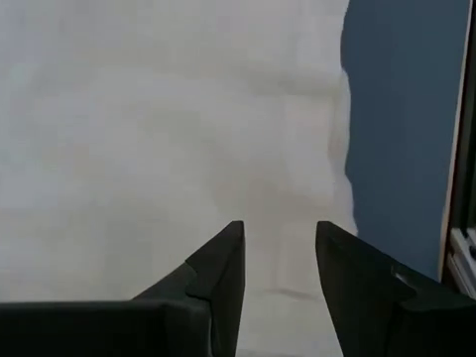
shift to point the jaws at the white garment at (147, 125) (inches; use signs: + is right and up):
-2.6, 1.0
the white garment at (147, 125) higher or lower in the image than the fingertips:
higher
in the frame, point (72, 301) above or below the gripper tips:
below
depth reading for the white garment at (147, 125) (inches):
6.9
